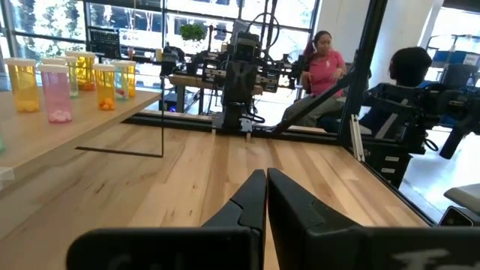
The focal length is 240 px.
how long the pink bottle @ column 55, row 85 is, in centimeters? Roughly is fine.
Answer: 6 centimetres
